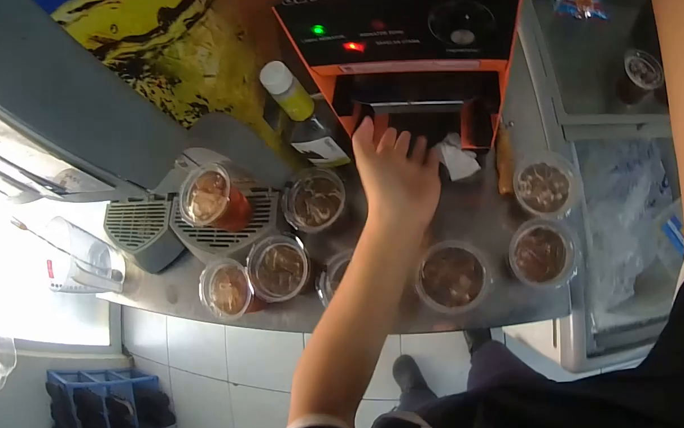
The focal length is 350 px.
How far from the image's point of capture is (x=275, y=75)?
1.078 ft

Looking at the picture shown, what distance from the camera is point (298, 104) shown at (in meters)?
0.377

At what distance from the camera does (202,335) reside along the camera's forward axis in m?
1.516

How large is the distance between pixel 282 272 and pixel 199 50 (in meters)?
0.315

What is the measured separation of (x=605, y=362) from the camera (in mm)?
419

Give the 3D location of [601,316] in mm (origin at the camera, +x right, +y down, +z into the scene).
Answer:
(432, 197, 460)

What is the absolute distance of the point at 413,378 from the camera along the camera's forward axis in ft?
3.868

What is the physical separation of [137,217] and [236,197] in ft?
1.016

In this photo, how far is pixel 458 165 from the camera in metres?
0.504

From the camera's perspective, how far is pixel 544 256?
38.2 centimetres

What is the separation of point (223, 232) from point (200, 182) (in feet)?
0.342

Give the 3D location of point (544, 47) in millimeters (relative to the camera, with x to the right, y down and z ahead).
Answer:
(407, -340, 563)

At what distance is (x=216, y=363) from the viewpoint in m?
1.490

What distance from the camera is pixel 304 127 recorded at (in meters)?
0.425

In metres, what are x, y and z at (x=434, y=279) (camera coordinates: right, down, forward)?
(0.110, 0.081, 0.408)
